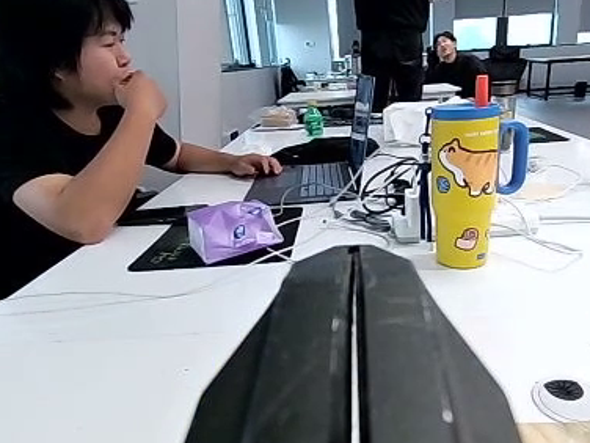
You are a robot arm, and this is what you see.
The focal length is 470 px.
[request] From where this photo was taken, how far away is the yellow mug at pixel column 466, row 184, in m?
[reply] 0.591 m.
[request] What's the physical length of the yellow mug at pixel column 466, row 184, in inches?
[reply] 8.1 in end to end.
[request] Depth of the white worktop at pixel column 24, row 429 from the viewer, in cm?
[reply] The depth is 38.8 cm.
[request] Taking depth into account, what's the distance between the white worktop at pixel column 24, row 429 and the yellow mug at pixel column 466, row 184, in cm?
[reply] About 50.9 cm apart.
